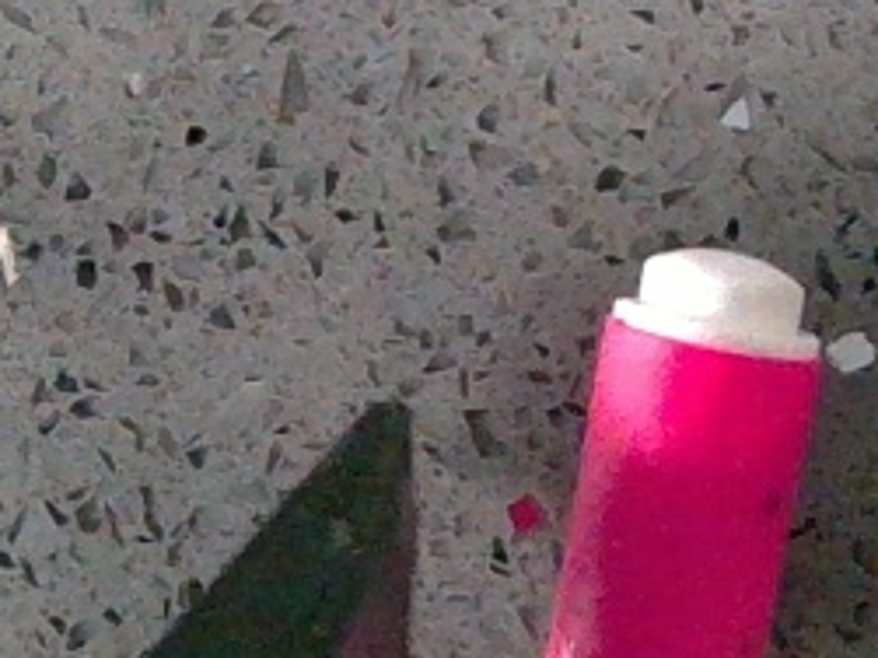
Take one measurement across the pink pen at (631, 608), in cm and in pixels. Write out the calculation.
Real size: about 1.5 cm
Edge pixels: (558, 595), (768, 633)
Size in pixels = sqrt((768 - 558)^2 + (633 - 595)^2) = 213 px
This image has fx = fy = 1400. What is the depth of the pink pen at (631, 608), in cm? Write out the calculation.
Distance from the camera = focal length * real size / size in pixels = 1400 * 1.5 / 213 = 9.9 cm
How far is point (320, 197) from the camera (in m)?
0.116
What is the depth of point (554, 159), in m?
0.112
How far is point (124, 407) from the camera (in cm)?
11.8
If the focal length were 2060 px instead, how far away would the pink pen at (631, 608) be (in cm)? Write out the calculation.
Distance from the camera = focal length * real size / size in pixels = 2060 * 1.5 / 213 = 14.5 cm
